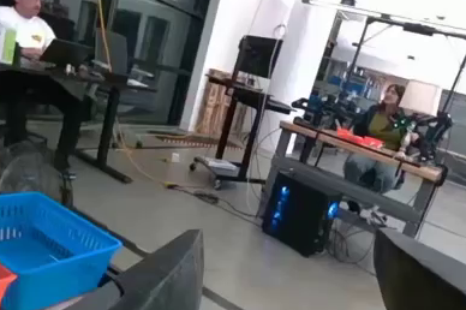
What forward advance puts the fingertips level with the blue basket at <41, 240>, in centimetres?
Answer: 30.9
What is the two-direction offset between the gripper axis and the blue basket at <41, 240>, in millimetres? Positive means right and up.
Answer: (-269, -178)
